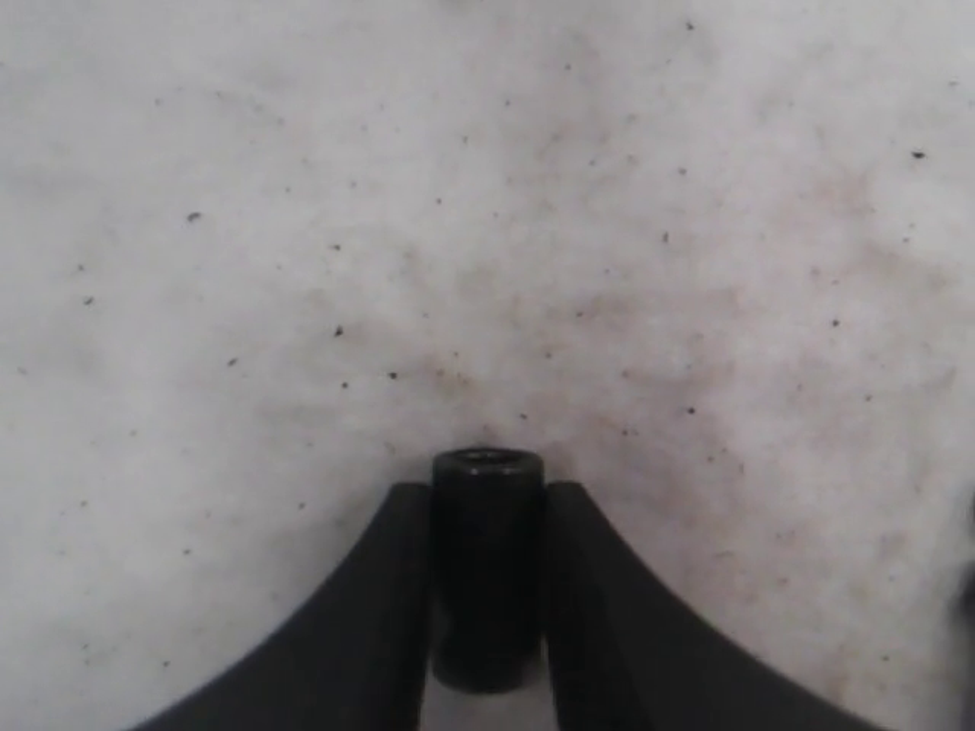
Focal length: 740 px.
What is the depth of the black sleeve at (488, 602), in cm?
10.3
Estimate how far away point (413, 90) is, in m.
0.12
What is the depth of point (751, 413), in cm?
12.9
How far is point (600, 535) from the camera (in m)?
0.10
